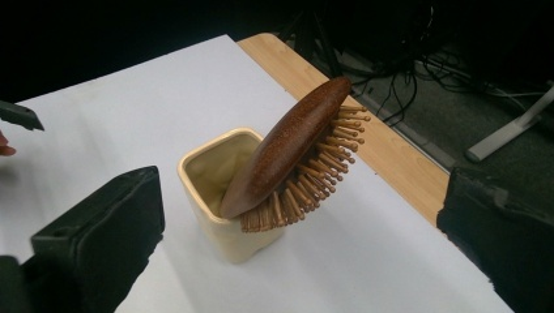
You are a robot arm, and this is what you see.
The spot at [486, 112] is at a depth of 1447mm.
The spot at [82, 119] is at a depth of 416mm.
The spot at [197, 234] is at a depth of 321mm.
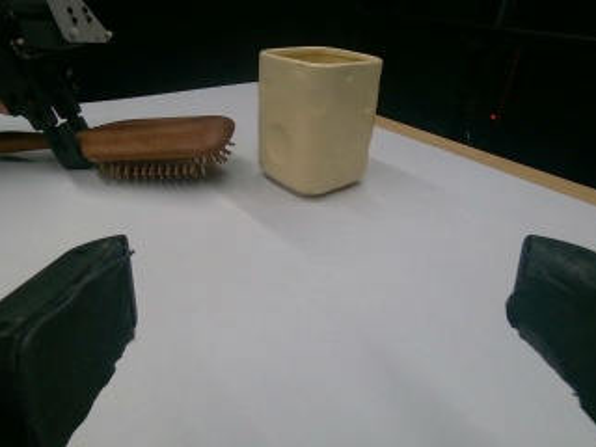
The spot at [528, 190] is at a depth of 390mm.
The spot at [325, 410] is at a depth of 178mm.
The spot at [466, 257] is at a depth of 287mm.
